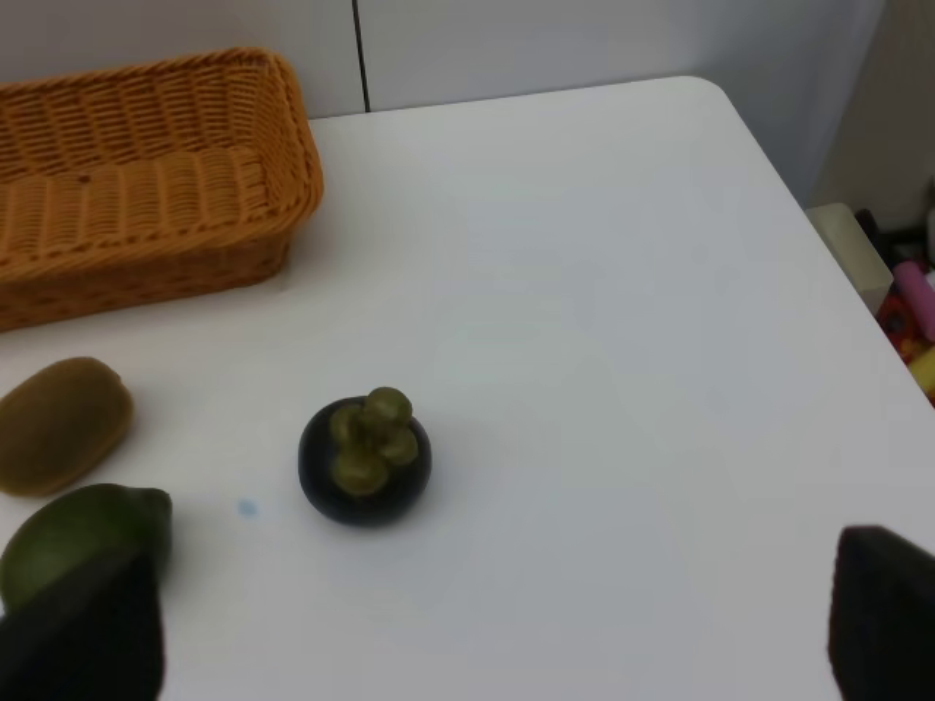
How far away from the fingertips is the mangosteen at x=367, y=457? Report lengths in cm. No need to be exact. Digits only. 28
